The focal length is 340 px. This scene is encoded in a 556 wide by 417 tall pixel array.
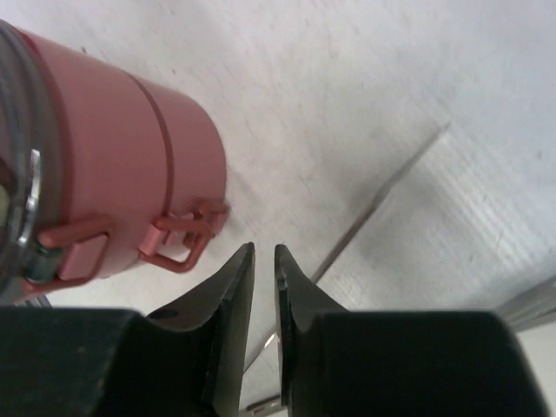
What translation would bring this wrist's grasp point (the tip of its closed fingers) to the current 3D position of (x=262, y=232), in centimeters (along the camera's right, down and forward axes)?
(-0.5, -0.2, 10.9)

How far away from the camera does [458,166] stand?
20.7 cm

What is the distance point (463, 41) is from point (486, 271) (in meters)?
0.139

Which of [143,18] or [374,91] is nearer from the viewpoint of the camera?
[374,91]

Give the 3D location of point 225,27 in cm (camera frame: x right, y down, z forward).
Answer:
(-4.0, -14.2, 25.7)

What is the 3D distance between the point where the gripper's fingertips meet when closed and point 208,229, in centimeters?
7.4

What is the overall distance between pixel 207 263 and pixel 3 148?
170mm

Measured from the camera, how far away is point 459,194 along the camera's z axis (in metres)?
0.208

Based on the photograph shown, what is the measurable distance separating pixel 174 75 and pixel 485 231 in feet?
0.837

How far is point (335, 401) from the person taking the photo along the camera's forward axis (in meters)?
0.029

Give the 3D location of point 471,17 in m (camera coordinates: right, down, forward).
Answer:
(0.114, -0.115, 0.198)

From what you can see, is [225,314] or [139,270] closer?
[225,314]

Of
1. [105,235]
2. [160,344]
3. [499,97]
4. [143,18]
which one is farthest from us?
[143,18]

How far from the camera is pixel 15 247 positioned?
0.131 meters

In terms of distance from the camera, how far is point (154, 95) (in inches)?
8.22

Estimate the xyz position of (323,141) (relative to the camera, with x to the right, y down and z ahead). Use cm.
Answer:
(3.1, -5.0, 23.6)

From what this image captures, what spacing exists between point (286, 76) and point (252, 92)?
2.8 centimetres

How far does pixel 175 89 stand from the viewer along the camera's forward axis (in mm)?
277

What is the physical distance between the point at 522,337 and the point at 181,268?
0.211 m

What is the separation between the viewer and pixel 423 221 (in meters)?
0.216

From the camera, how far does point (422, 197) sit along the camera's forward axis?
0.215 m

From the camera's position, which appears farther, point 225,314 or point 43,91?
point 43,91

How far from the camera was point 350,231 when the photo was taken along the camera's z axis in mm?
234

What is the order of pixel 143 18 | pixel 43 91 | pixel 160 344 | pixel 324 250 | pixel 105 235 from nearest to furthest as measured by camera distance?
pixel 160 344, pixel 43 91, pixel 105 235, pixel 324 250, pixel 143 18

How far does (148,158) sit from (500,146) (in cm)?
20.2

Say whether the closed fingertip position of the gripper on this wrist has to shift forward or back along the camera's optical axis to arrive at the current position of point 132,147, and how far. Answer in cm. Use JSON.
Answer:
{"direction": "forward", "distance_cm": 2.6}

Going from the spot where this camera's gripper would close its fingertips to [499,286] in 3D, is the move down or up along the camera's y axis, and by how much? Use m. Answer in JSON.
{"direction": "down", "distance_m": 0.027}
